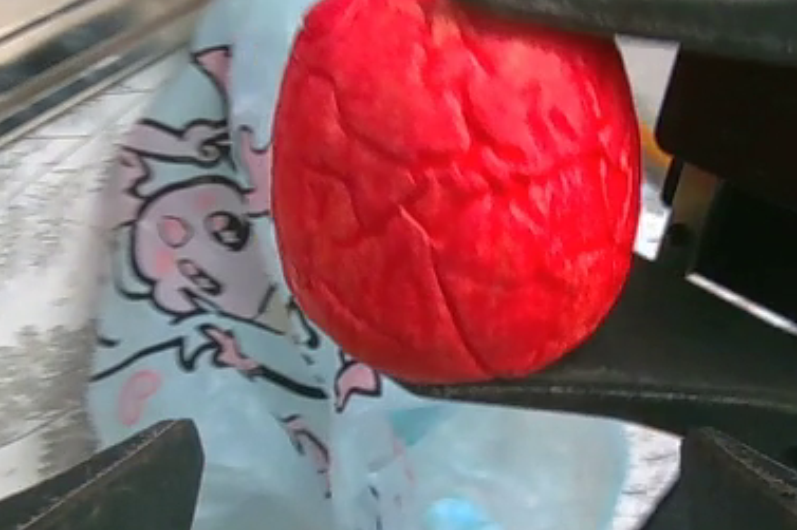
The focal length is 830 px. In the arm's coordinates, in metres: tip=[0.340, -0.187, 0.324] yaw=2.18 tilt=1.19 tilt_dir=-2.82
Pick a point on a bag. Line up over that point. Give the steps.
Bag: at (440, 526)
Spot straight below the gripper: (75, 496)
Error right in the picture: about 0.135 m
Error up in the picture: about -0.013 m
Picture right, in the arm's axes = (cos(yaw), sin(yaw)) = (cos(2.18), sin(2.18)) = (-0.572, 0.820)
Picture up, in the arm's axes = (-sin(yaw), cos(yaw)) = (-0.820, -0.572)
Move = error right * picture right + error up * picture up = 0.135 * (-0.572, 0.820) + (-0.013) * (-0.820, -0.572) = (-0.067, 0.118) m
Target = tip + move = (0.340, -0.187) + (-0.067, 0.118) = (0.273, -0.069) m
Length of the move = sqrt((-0.067)^2 + 0.118^2) = 0.136 m
Lined up before moving (within 0.02 m)? 0.136 >= 0.02, so no
